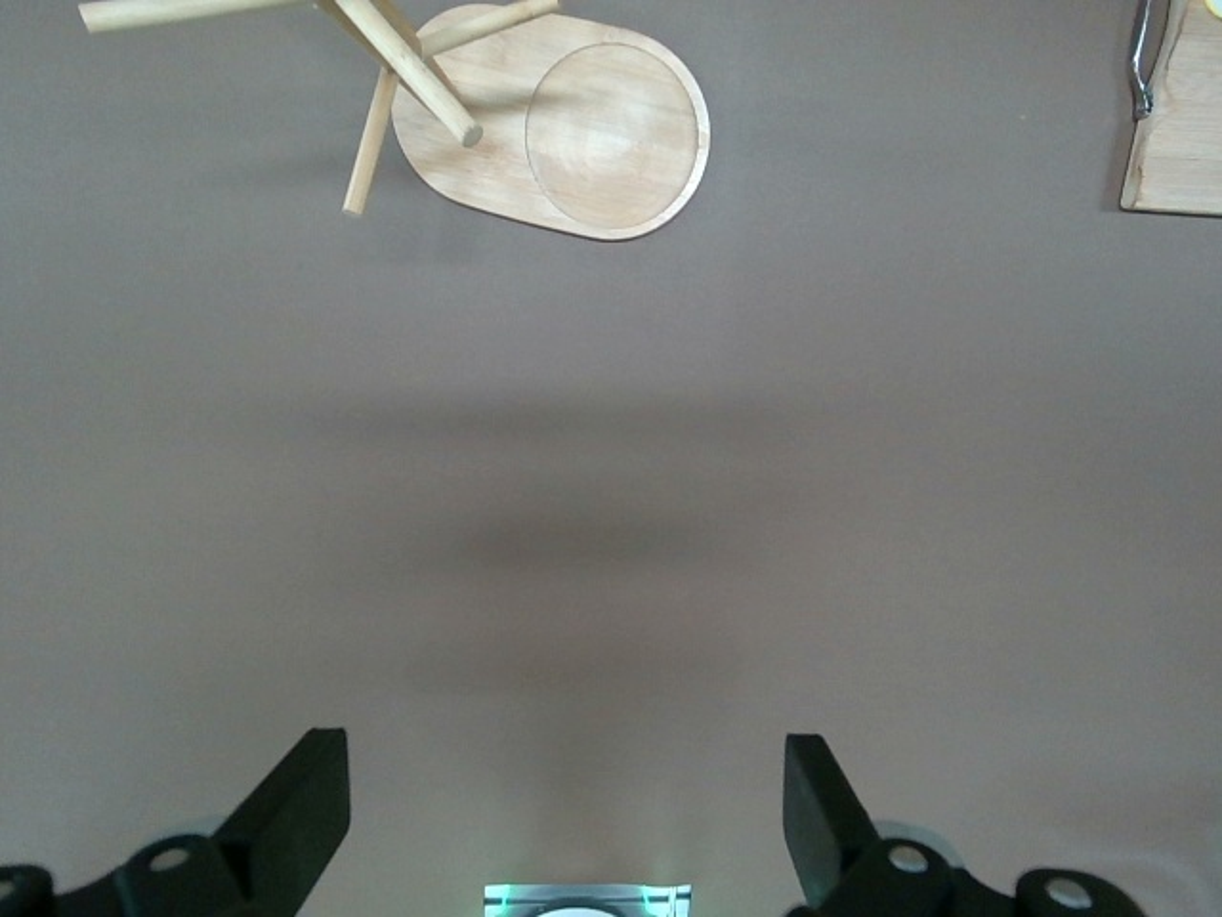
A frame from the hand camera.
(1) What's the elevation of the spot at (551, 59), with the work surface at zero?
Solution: Its height is 0.000 metres.
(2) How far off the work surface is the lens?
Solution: The camera is at 0.559 metres.
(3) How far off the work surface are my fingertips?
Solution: I'd estimate 0.418 metres.
